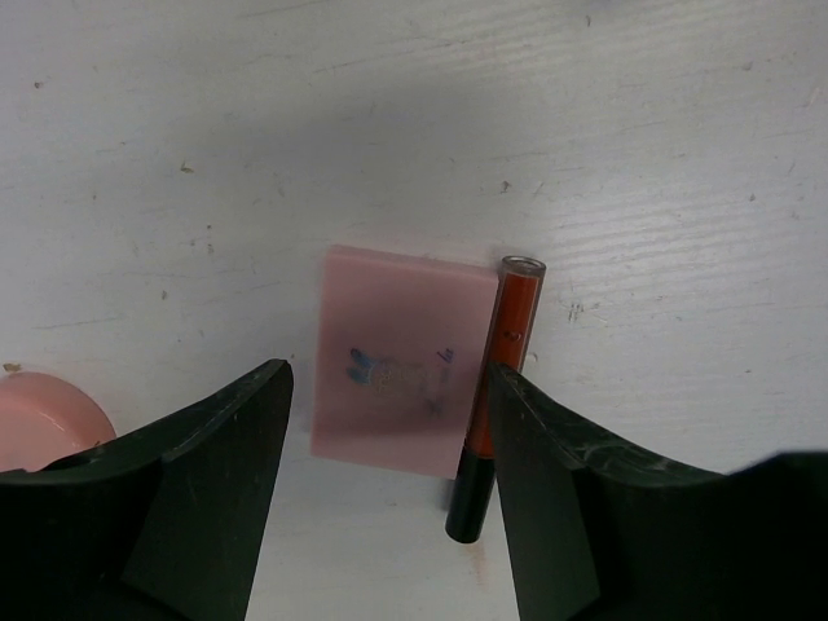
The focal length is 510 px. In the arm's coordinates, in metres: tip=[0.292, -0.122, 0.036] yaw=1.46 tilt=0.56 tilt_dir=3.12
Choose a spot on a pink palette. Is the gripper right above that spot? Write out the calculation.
Pink palette: pixel (404, 326)
Where the gripper would land: (389, 357)
Error right in the image ≈ 0.005 m
Error up in the image ≈ 0.011 m
Image right, in the arm's axes = (cos(yaw), sin(yaw)) = (cos(1.46), sin(1.46)) = (0.111, 0.994)
Image up, in the arm's axes = (-sin(yaw), cos(yaw)) = (-0.994, 0.111)
Move = error right × image right + error up × image up = 0.005 × (0.111, 0.994) + 0.011 × (-0.994, 0.111) = (-0.010, 0.006) m
Goal = tip + move = (0.292, -0.122) + (-0.010, 0.006) = (0.282, -0.116) m
Distance to move = √((-0.010)² + 0.006²) = 0.012 m
Lined up (within 0.02 m)? 0.012 < 0.02, so yes
